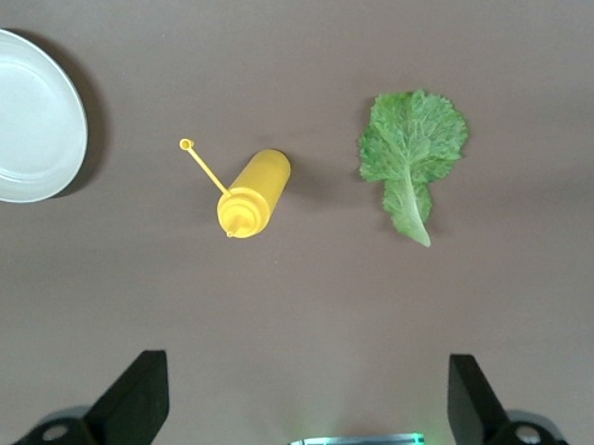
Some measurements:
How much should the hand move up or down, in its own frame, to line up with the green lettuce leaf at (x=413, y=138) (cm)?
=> Up by 7.4 centimeters.
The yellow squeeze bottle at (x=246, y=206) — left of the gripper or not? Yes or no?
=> Yes.
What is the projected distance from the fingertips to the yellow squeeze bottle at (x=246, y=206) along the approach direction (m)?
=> Approx. 0.255 meters.
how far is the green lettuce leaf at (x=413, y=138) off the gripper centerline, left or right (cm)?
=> Right by 9.0 centimeters.
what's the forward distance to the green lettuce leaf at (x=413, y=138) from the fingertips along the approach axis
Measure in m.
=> Approx. 0.369 meters.
